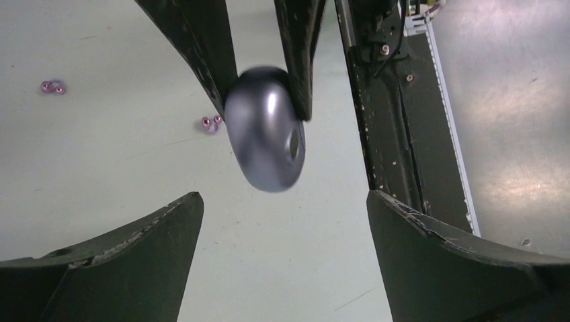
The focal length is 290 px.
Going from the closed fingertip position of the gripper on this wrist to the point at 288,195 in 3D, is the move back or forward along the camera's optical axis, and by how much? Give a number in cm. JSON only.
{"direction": "forward", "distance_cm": 25.2}

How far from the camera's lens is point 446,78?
0.42 m

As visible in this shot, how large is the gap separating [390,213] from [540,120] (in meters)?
0.45

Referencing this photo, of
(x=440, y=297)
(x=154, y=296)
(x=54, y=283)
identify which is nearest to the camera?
(x=54, y=283)

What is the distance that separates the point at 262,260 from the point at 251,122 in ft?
1.01

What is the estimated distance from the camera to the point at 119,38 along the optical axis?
1.453ft

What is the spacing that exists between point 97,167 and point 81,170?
0.077ft

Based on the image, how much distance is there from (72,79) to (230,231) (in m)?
0.33

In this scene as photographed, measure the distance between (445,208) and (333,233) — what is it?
0.512 feet

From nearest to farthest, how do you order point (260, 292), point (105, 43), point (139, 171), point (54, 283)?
point (54, 283) < point (260, 292) < point (139, 171) < point (105, 43)

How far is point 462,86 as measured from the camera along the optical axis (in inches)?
16.56

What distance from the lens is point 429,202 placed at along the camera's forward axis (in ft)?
1.29

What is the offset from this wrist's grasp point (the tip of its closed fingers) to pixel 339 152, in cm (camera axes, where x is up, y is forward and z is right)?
(3.1, 26.1, 7.6)

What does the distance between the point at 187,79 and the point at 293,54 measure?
364 mm

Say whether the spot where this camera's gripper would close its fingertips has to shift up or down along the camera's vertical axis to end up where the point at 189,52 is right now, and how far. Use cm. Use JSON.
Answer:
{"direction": "up", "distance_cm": 6.0}

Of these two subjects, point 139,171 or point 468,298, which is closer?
point 468,298

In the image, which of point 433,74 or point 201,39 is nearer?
point 201,39

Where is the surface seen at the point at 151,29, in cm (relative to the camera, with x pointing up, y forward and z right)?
(20.4, 44.4, -21.0)

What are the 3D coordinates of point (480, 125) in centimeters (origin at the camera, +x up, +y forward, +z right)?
(5.1, 41.1, 27.8)

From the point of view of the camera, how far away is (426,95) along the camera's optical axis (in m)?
0.42

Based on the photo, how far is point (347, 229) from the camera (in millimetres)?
393

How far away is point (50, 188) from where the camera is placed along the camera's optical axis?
16.00 inches

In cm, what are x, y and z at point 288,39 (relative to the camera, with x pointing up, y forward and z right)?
(4.4, 10.5, 0.0)

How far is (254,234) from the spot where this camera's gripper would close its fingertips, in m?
0.26

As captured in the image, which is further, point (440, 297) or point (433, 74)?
point (433, 74)

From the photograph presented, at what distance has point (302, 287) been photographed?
1.253 feet

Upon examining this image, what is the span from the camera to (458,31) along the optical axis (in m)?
0.43
